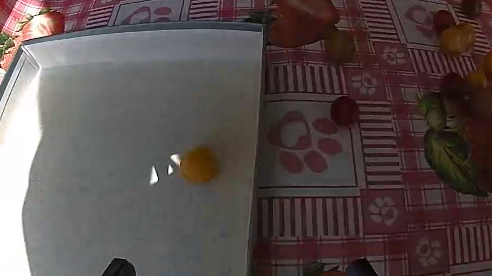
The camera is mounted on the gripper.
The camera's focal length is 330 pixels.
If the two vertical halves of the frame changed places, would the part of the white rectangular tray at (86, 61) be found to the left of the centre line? No
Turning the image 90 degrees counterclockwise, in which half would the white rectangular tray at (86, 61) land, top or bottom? Bottom
